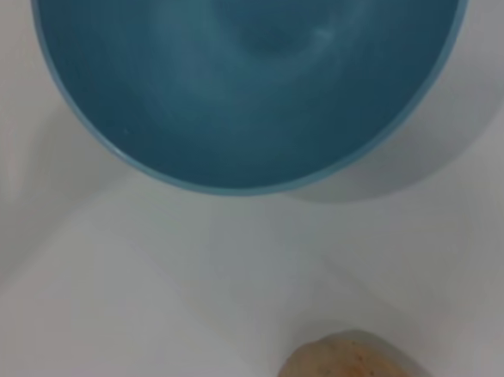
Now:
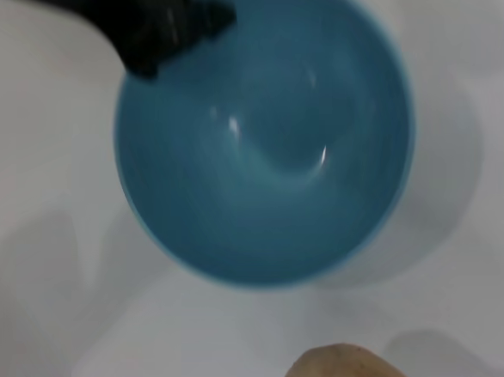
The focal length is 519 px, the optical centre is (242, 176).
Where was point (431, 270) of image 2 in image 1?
[430, 179]
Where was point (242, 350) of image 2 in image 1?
[195, 276]
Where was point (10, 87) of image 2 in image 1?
out of view
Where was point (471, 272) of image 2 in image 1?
[480, 181]
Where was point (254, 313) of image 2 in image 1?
[211, 232]
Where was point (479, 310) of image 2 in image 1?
[488, 226]
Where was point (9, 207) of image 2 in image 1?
out of view
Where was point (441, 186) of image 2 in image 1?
[447, 78]
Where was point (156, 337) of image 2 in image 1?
[91, 261]
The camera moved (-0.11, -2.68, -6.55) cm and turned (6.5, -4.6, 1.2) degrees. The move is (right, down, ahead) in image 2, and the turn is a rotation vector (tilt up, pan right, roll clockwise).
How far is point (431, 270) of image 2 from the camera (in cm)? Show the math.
Match in image 1: (430, 179)
Lens distortion: small
With the camera's turn undone = (430, 179) rotated by (-6.5, 4.6, -1.2) degrees = (481, 235)
Disparity in x = 481 − 431 = 50 px
Pixels from centre = 481 − 242 = 239 px
Depth = (focal length × move right − pixels from centre × move ahead) ÷ disparity = (519 × (-0.11) − 239 × (-6.55)) ÷ 50 = (-57.09 − (-1565.45)) ÷ 50 = 1508.36 ÷ 50 = 30.2 cm
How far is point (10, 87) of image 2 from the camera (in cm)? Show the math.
Match in image 1: out of view, so can't triangulate
Estimated depth ≈ 50.1 cm
